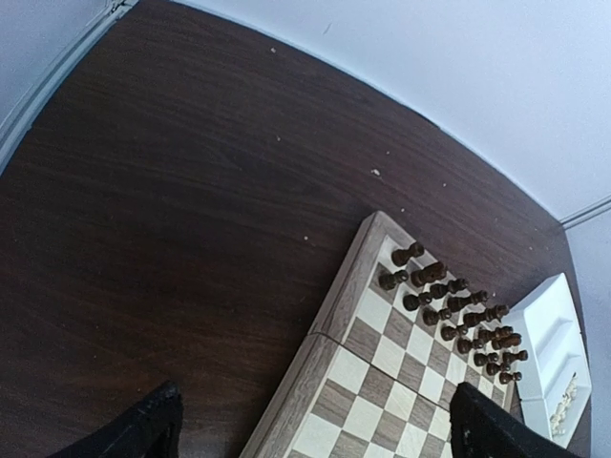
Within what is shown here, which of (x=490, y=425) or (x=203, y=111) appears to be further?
(x=203, y=111)

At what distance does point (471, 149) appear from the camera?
556 mm

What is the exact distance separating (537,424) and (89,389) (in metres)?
0.542

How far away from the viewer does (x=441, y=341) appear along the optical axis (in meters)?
0.295

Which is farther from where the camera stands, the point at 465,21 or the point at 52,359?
the point at 465,21

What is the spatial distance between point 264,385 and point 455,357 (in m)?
0.199

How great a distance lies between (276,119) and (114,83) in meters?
0.177

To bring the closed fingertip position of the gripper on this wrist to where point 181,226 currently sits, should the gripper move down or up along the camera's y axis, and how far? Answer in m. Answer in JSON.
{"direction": "up", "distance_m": 0.062}

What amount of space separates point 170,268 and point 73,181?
110 millimetres

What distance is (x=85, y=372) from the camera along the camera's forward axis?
0.540ft

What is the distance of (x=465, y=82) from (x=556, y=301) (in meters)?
0.472

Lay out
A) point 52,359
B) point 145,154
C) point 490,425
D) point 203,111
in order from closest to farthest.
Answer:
point 490,425
point 52,359
point 145,154
point 203,111

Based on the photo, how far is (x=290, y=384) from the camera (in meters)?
0.214

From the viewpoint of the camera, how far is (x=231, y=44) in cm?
34.4

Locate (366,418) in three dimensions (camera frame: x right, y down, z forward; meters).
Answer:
(0.041, 0.142, 0.225)

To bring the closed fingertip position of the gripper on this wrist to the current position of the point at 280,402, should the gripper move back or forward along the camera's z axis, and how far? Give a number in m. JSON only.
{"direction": "forward", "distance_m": 0.114}

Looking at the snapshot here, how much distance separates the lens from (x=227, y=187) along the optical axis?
0.271m

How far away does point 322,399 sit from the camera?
215mm

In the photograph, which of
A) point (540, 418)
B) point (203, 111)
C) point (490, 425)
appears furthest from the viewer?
point (540, 418)

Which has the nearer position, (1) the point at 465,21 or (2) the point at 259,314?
(2) the point at 259,314

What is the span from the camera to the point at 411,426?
24.2cm

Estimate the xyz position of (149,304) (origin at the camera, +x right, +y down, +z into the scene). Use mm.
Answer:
(-117, 47, 205)

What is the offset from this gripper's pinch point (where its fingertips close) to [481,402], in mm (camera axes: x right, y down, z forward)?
(47, -6, -18)

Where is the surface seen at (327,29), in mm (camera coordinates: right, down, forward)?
(19, -303, 399)

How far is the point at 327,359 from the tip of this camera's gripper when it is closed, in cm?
14.2

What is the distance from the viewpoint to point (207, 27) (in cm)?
33.8

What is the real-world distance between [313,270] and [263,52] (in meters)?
0.290
